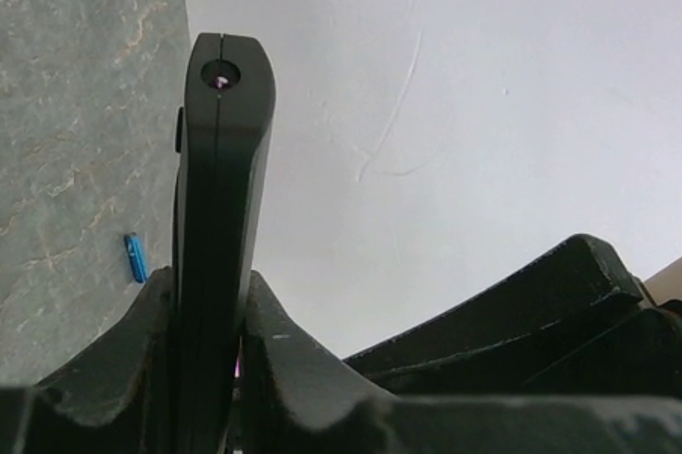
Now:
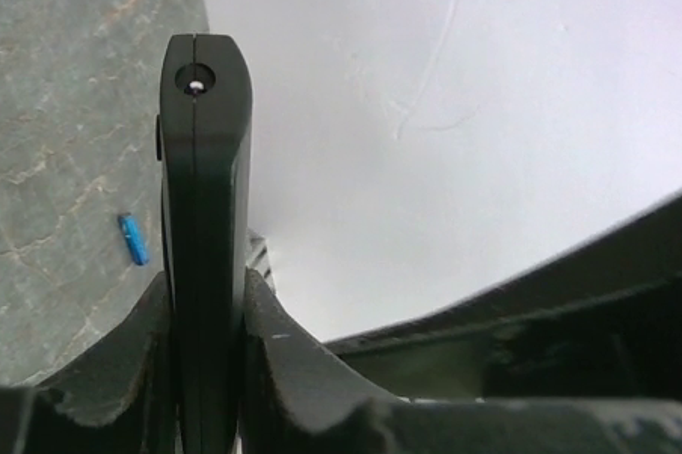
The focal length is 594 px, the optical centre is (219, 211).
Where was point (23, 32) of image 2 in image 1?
[61, 60]
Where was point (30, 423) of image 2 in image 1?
on the gripper
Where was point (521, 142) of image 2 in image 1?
[467, 190]
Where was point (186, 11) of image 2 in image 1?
[177, 51]
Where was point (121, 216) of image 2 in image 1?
[127, 235]
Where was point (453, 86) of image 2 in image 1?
[410, 137]
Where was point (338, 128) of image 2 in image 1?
[306, 169]
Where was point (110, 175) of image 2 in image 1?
[119, 197]
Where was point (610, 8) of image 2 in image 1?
[544, 78]
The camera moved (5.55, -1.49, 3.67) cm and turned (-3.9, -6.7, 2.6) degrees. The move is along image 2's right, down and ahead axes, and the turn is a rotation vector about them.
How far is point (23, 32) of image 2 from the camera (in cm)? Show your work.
Same point in image 1: (61, 60)
Lens distortion: small
With the camera's turn undone = (61, 60) rotated by (3.9, 6.7, -2.6) degrees = (124, 26)
Parallax in x = 124 - 23 = 101 px
Pixels from centre = 124 - 219 = -95 px
Depth = (focal length * move right - pixels from centre * move ahead) / parallax = (594 * 5.55 - (-95) * 3.67) / 101 = (3296.7 - (-348.65)) / 101 = 3645.35 / 101 = 36.1 cm
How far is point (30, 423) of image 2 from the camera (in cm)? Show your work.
Same point in image 1: it moves with the camera, so can't triangulate
Depth ~ 3.7 cm
